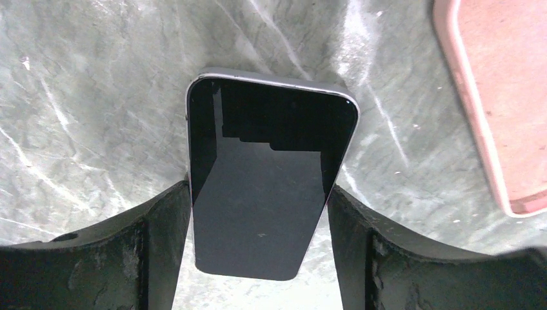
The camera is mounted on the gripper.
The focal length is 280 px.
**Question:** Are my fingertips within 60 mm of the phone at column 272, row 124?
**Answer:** yes

